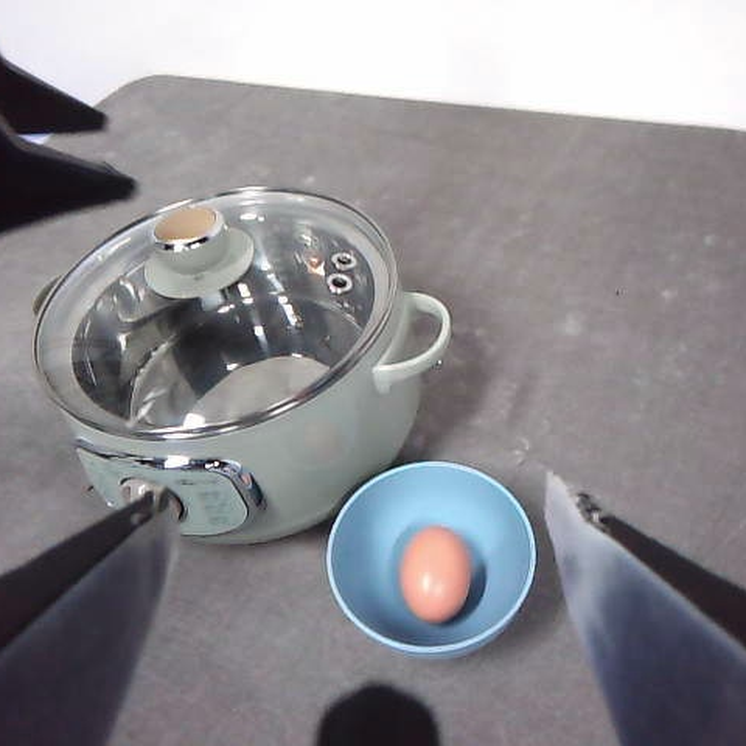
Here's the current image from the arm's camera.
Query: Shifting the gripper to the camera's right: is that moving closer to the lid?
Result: no
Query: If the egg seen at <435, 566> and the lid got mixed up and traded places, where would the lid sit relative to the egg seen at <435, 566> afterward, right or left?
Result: right
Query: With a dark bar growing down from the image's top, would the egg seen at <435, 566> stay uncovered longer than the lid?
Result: yes
